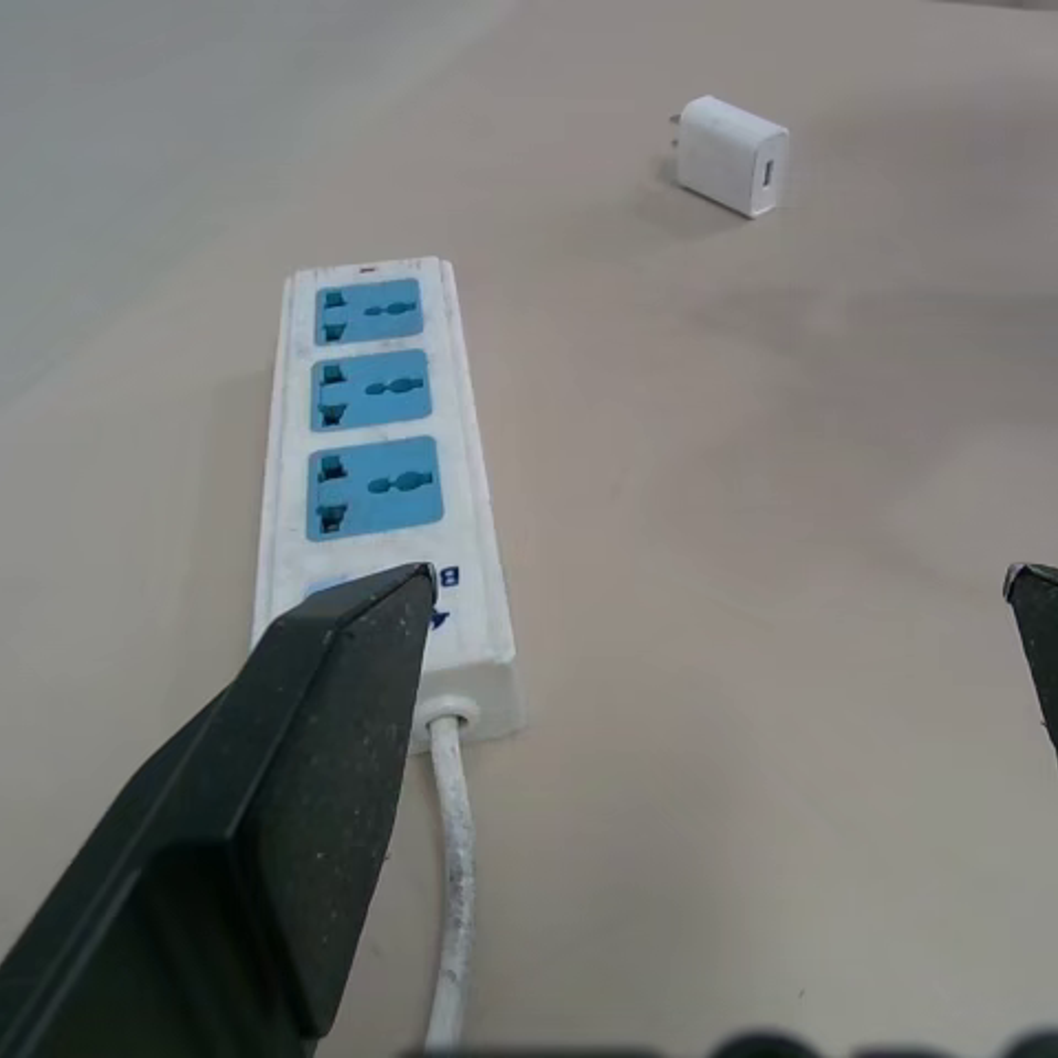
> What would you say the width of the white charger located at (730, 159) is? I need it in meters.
0.051
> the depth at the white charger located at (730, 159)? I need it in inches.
14.7
